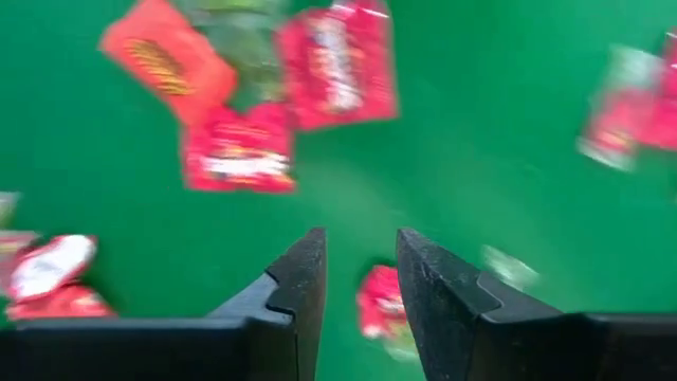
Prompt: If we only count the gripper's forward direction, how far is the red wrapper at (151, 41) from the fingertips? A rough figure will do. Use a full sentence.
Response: The forward distance from the fingertips along the gripper's axis to the red wrapper at (151, 41) is 6in.

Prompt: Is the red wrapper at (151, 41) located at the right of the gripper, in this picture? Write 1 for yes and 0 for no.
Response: 0

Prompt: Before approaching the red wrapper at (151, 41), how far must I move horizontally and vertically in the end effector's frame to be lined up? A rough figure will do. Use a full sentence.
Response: The in-plane displacement from the gripper axis to the red wrapper at (151, 41) amounts to 5in left and 3in up.

